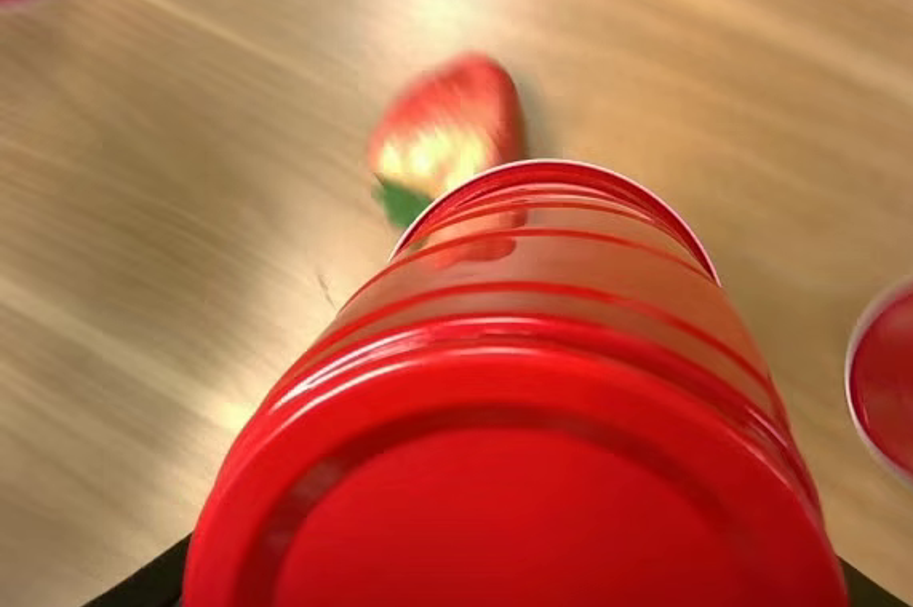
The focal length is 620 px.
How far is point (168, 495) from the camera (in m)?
0.293
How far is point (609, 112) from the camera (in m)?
0.287
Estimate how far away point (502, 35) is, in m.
0.293
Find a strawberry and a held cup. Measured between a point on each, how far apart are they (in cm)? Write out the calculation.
Strawberry: at (448, 128), depth ≈ 24.2 cm
Held cup: at (526, 483), depth ≈ 5.2 cm
Gap in the image plane ≈ 7.9 cm
Depth gap = 24.2 - 5.2 = 19.0 cm
Total distance = √(gap in the image plane² + depth gap²) = √(7.9² + 19.0²) = 20.6 cm
